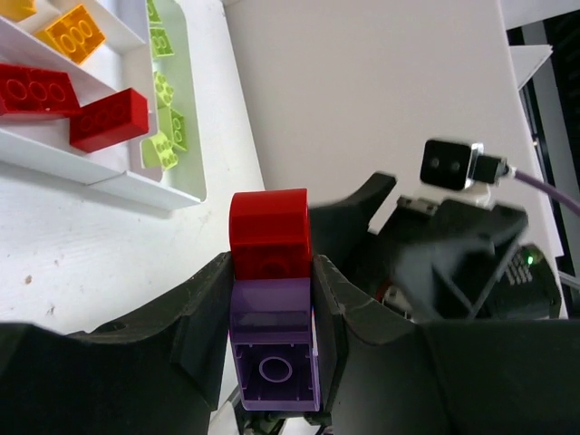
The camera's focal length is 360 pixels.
Tell me how far into the scene the spot at [250, 339] sits, measured from the camera. Reply in plain English.
Answer: About 0.132 meters from the camera.
How far off is the spot at [239, 155] from whoever took this picture? Reply in plain English.
Answer: The camera is 0.672 meters from the spot at [239, 155].
Estimate, in the real 3D scene, the distance from the spot at [381, 67] to the spot at [124, 128]. Reply in plain English.
Answer: 0.621 meters or so.
From where the camera stands, is the spot at [381, 67] or the spot at [100, 66] closer? Reply in plain English.
Answer: the spot at [100, 66]
How far back from the lens is the spot at [553, 163]? Reply in plain English.
Answer: The spot at [553, 163] sits about 2.875 meters away.
Given the spot at [124, 128] and the spot at [202, 179], return the one farther from the camera. Reply in plain English.
Answer: Farther: the spot at [202, 179]
